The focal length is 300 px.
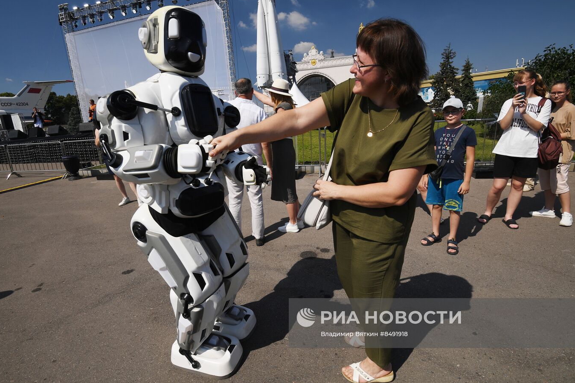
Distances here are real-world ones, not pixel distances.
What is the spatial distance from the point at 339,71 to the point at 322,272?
5156cm

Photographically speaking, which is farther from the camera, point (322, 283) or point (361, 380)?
point (322, 283)

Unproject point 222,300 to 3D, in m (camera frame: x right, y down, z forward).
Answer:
(-0.44, 0.74, 2.05)

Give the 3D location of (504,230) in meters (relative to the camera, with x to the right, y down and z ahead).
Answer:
(3.11, 0.57, 4.30)

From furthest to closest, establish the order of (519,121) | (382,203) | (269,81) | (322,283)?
(269,81) → (519,121) → (322,283) → (382,203)

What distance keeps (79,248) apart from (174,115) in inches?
147

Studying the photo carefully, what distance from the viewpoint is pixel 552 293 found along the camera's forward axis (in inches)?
113

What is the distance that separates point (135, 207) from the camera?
623cm

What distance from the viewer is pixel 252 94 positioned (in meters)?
4.05

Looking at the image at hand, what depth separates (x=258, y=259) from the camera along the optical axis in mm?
3802

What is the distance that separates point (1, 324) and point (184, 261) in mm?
2371

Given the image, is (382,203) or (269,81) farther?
(269,81)

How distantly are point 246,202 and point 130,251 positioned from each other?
2.46 metres

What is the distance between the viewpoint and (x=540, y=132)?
4.14 m

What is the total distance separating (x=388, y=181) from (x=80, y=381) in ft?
8.15

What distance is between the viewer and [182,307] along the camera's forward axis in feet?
6.28

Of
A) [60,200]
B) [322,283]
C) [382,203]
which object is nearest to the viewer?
[382,203]

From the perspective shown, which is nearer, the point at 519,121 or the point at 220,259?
the point at 220,259

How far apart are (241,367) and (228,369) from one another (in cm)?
14

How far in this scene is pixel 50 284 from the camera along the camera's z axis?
3472mm

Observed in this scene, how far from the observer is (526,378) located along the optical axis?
1.97m

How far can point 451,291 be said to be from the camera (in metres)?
2.96

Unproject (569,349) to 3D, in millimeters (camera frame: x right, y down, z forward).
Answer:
(2071, 1157, 2197)
